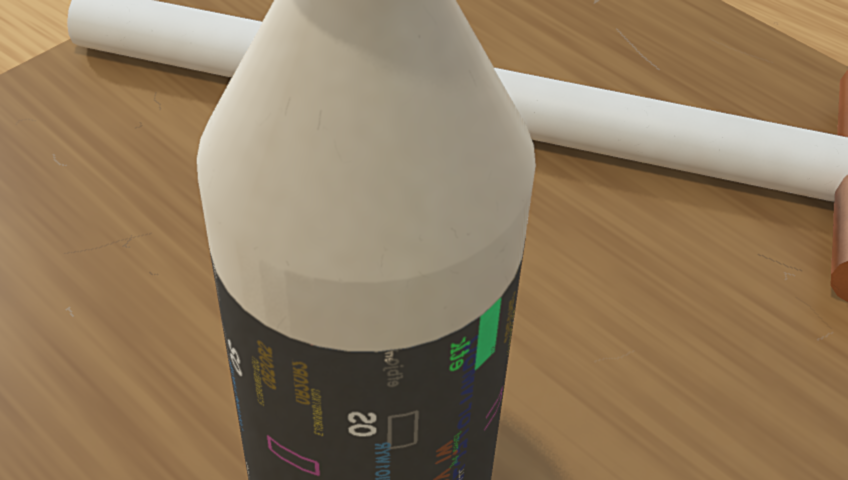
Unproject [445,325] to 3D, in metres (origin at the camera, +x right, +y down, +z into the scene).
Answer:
(0.004, 0.017, 0.229)

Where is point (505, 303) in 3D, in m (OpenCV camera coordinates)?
(0.017, 0.014, 0.245)

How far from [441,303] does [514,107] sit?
0.143 feet

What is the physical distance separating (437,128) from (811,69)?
1.121ft

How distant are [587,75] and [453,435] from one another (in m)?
0.264

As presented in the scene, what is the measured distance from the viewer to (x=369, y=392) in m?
0.239

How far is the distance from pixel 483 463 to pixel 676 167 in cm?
19.3

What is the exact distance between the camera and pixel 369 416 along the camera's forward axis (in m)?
0.246

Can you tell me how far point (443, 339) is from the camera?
23.2 centimetres

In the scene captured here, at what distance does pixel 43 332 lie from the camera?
39.2cm

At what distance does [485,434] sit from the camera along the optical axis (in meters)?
0.280

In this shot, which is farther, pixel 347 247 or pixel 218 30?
pixel 218 30

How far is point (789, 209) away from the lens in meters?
0.441

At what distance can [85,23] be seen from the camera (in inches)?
18.69

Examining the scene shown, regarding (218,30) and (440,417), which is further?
(218,30)

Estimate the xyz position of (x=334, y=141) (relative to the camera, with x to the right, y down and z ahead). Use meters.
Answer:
(-0.016, -0.018, 0.203)

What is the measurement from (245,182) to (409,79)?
0.038 meters

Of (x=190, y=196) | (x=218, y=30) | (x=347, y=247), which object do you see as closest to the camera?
(x=347, y=247)

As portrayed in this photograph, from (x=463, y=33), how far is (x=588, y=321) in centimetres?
21.0

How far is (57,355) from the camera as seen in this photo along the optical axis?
38.6cm

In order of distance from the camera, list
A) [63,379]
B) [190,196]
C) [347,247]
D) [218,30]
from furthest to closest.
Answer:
[218,30]
[190,196]
[63,379]
[347,247]

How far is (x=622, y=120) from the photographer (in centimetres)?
43.9

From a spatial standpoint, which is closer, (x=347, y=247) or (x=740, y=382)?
(x=347, y=247)
